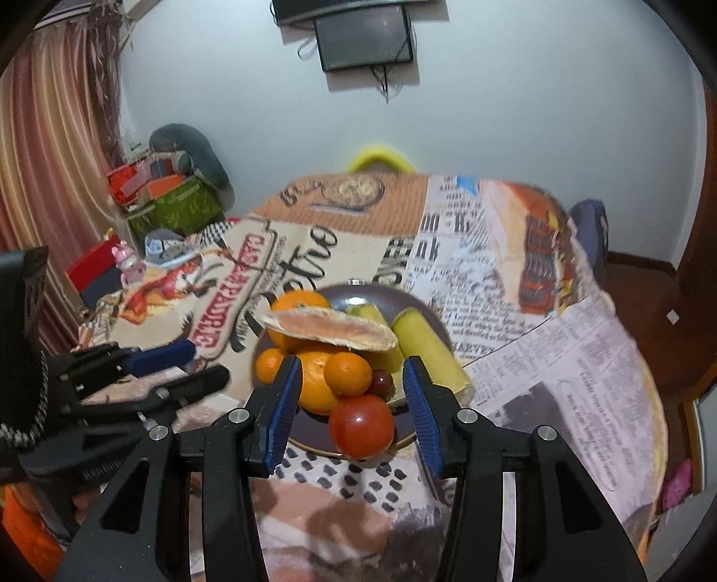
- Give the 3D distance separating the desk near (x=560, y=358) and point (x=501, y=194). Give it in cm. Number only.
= 34.8
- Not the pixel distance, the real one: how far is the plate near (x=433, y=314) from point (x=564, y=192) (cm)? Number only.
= 133.8
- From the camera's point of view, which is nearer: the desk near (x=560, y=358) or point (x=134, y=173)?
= desk near (x=560, y=358)
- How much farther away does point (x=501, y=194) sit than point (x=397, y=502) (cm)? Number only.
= 27.9
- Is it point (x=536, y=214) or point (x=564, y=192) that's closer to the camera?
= point (x=536, y=214)
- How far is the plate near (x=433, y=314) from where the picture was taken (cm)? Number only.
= 27.6
